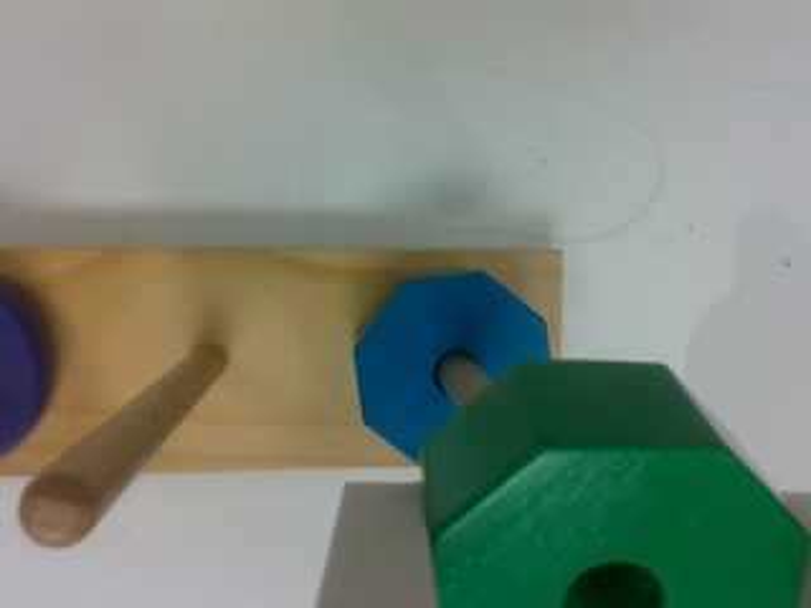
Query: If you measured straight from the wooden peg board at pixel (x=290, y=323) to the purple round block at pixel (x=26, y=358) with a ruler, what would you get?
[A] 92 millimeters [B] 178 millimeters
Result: A
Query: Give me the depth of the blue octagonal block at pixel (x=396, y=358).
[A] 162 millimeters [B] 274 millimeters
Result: B
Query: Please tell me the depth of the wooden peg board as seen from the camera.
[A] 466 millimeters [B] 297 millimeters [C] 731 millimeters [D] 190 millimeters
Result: B
